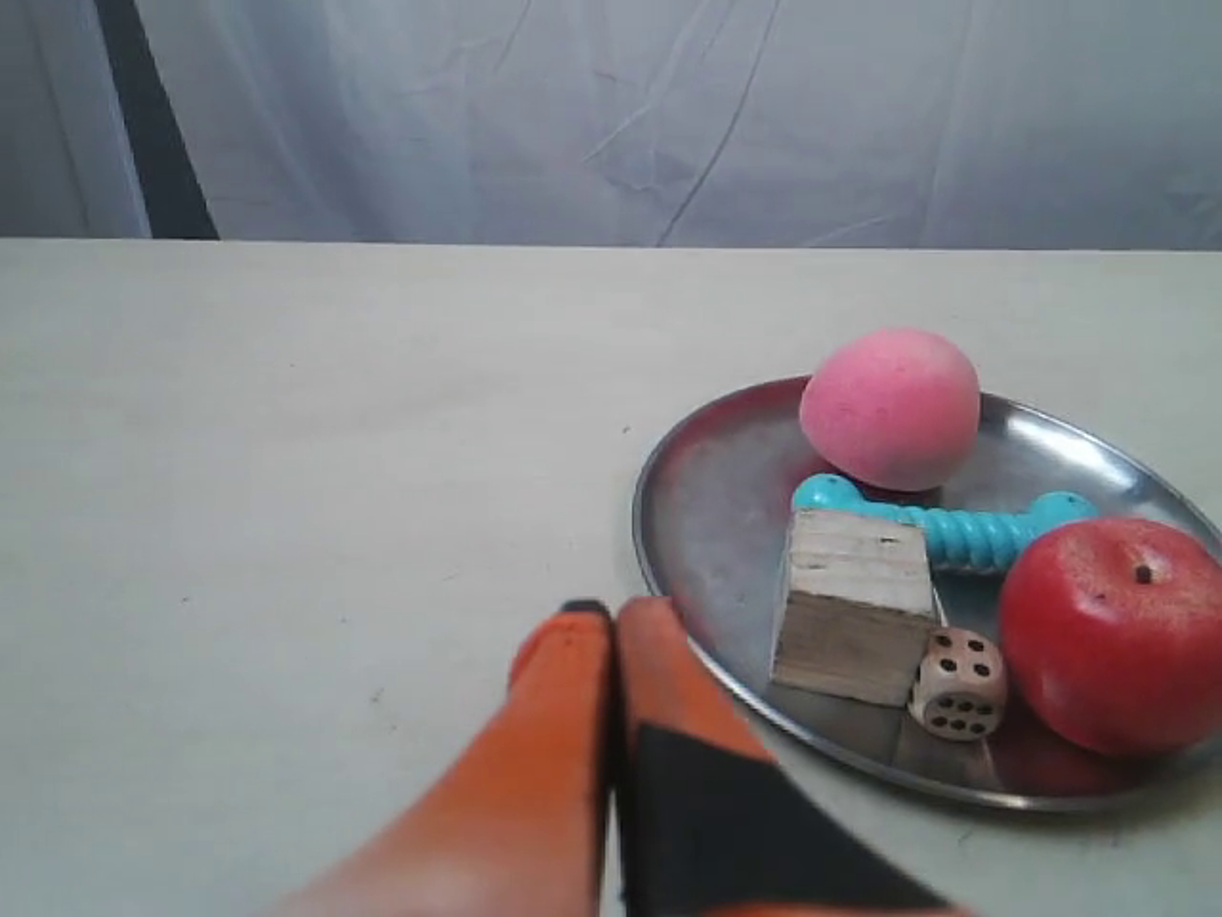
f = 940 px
**will need to grip the block @ (x=854, y=616), how wide is it
Use centimetres.**
Approximately 5.2 cm.

**Give the depth of the block @ (x=854, y=616) relative to the camera. Use centimetres.**
Approximately 33.1 cm.

